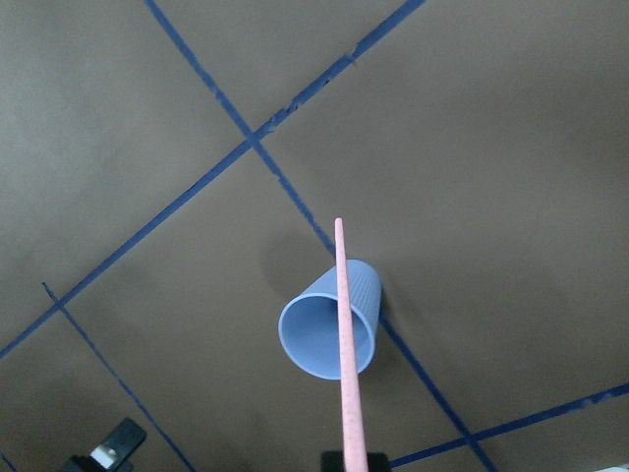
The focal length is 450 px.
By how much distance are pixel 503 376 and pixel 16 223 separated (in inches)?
24.63

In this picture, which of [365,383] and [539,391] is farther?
[365,383]

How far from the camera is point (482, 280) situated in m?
0.430

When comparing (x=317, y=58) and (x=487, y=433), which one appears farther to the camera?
(x=487, y=433)

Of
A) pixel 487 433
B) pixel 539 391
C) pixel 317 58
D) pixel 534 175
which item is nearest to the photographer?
pixel 534 175

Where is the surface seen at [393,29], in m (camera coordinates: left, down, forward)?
(-0.066, -0.173, 0.385)

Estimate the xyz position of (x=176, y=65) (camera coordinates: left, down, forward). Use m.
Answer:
(0.140, -0.170, 0.457)

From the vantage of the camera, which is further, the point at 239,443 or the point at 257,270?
the point at 239,443

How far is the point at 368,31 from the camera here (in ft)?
1.285

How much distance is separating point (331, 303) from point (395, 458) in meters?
0.215

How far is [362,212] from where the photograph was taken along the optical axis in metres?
0.446

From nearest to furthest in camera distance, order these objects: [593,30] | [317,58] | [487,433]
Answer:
[593,30], [317,58], [487,433]

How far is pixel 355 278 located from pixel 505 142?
17.5 cm

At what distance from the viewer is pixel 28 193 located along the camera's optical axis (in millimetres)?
579

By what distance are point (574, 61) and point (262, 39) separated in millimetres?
264

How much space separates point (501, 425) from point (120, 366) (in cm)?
48.9

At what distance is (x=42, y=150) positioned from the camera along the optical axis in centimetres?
54.9

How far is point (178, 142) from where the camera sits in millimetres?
485

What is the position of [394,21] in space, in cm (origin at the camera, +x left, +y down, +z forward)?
(-6.7, -18.1, 38.5)

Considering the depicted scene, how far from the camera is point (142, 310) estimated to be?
0.581 meters

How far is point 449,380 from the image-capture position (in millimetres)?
474

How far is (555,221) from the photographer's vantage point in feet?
1.291

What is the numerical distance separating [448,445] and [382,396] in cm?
8.9
